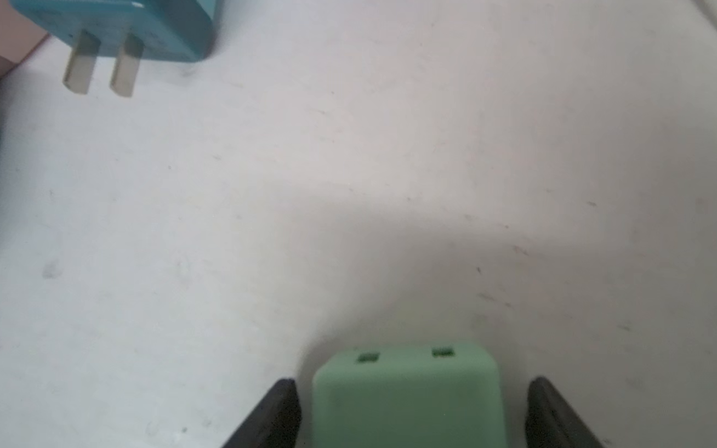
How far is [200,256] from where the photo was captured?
11.3 cm

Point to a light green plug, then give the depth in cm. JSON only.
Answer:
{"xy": [409, 432], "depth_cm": 8.2}

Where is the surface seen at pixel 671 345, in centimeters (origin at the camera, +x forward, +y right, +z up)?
(9.2, 8.6, -3.1)

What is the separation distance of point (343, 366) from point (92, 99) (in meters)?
0.107

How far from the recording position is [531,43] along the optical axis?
104 millimetres

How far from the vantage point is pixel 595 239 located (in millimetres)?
97

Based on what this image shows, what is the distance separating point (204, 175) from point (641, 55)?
0.138 m

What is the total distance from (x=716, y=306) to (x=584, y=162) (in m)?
0.051

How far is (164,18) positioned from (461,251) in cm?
9.8

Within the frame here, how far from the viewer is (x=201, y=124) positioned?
0.384ft

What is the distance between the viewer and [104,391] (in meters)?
0.115

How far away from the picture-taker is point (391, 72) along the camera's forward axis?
0.110m

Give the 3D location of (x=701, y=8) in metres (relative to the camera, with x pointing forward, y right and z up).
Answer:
(0.097, 0.110, 0.064)

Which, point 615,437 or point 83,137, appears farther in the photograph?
point 83,137

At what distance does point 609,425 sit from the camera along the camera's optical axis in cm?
9.4

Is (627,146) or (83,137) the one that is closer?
(627,146)

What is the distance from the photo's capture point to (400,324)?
104 mm
